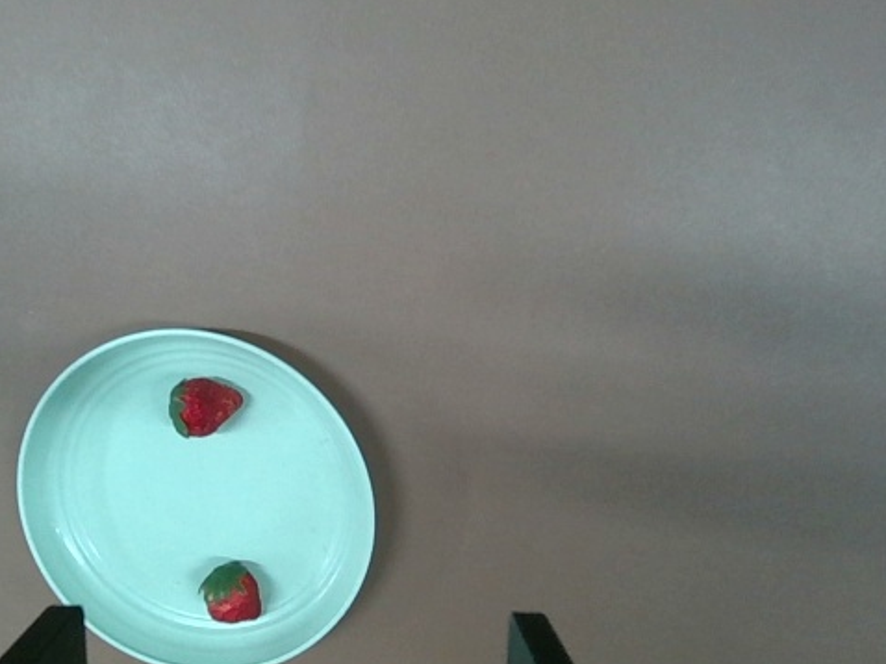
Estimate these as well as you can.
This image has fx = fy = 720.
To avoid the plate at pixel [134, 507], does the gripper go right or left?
right

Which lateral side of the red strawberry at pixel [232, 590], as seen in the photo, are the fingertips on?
right

